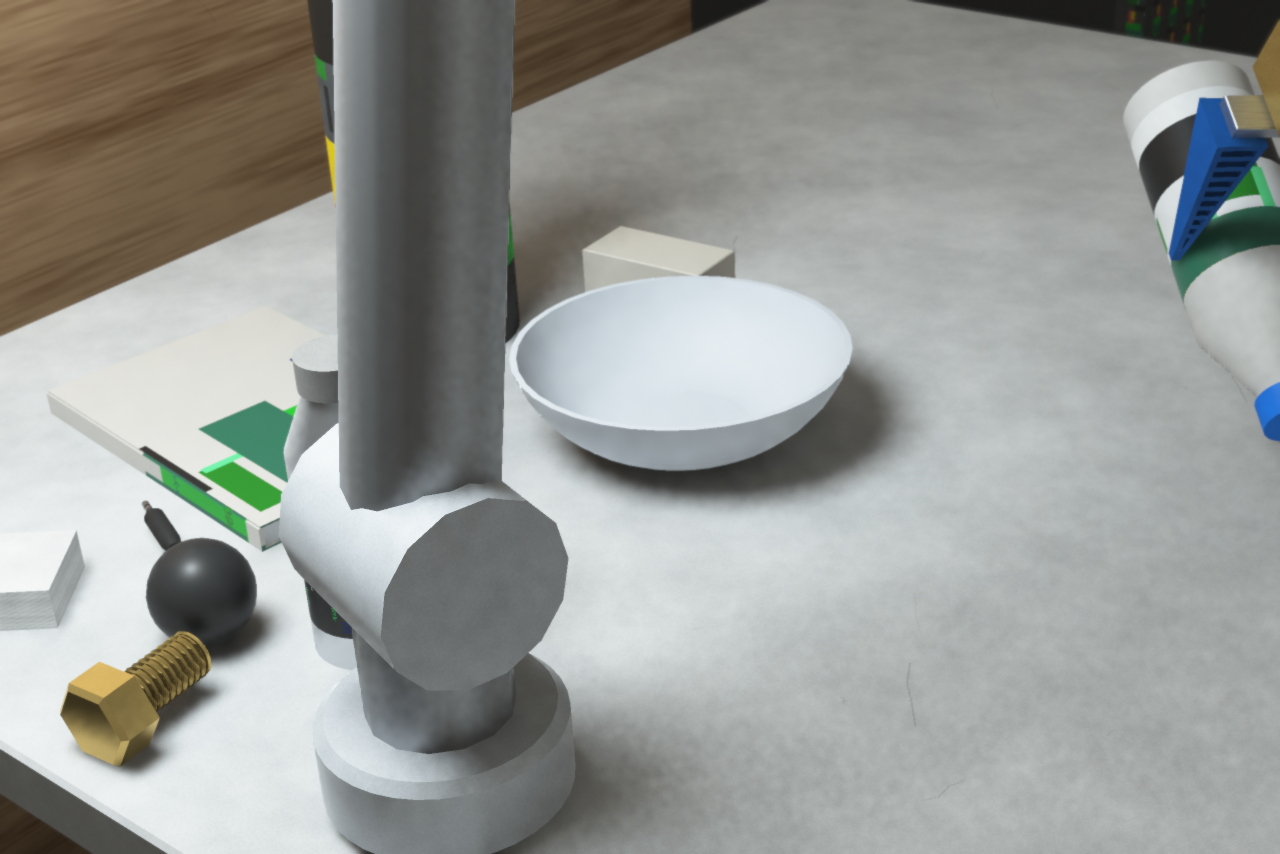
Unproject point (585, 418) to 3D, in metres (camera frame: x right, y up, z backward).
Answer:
(-0.023, 0.004, -0.797)

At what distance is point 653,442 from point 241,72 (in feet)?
1.912

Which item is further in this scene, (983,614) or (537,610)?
(983,614)

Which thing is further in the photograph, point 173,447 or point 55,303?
point 55,303

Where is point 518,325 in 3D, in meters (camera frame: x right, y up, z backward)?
(-0.064, 0.053, -0.977)

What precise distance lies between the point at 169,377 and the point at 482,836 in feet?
1.275

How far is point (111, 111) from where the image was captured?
117.2 cm

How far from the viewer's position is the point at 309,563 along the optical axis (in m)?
0.602

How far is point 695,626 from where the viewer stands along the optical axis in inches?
28.92

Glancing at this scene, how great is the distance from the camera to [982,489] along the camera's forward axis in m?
0.814

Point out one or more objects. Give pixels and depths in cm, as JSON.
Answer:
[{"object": "ball", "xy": [201, 590], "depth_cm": 71.3}, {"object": "plug", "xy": [160, 526], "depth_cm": 80.3}]

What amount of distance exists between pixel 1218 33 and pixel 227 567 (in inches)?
130.94

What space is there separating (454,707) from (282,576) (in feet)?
0.637

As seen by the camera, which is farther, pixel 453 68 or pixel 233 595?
pixel 233 595

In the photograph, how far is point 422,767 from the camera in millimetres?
612

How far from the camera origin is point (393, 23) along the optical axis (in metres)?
0.512

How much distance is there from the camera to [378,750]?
621 mm

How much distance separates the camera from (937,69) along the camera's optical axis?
131.1 centimetres
